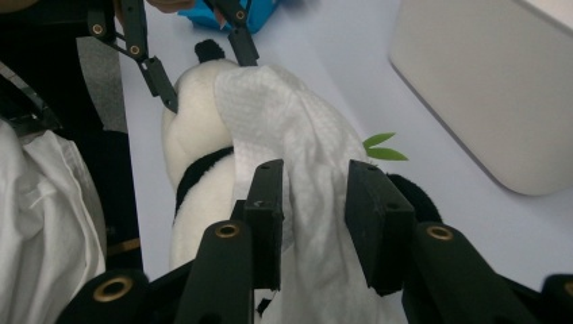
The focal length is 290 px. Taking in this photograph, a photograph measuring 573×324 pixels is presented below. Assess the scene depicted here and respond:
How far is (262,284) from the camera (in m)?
0.072

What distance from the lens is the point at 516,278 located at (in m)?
0.241

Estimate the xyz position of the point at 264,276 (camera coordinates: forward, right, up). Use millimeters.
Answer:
(72, -5, -28)

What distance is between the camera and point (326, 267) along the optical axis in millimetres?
87

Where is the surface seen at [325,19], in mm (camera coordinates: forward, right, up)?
(445, 58, 217)

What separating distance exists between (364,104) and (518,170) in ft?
0.539

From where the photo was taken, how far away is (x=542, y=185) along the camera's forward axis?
25.0cm

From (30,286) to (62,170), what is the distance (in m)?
0.136

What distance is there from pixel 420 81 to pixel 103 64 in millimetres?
1620

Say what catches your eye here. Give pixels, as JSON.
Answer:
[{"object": "white embossed paper wipe", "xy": [284, 115]}]

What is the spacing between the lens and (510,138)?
253 mm

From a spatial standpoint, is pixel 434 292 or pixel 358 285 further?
pixel 358 285

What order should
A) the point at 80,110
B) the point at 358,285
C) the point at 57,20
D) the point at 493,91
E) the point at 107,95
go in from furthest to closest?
the point at 107,95, the point at 80,110, the point at 57,20, the point at 493,91, the point at 358,285

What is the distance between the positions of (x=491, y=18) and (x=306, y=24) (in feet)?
0.866

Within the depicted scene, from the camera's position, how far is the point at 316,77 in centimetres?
37.8

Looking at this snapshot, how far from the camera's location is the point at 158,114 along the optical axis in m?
0.354

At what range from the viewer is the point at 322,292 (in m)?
0.085
